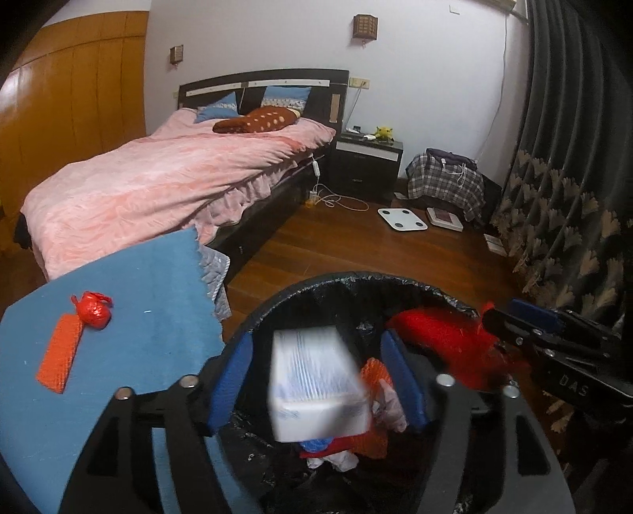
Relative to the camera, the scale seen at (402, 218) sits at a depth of 1.60 metres.
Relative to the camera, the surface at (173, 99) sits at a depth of 2.00 metres.
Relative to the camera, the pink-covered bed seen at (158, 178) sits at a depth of 0.64 metres.
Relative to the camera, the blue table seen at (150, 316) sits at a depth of 0.27 metres.
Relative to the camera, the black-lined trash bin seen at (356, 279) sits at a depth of 0.34 metres.
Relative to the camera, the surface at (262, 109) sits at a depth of 1.51 metres.
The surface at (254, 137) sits 1.16 metres from the camera.
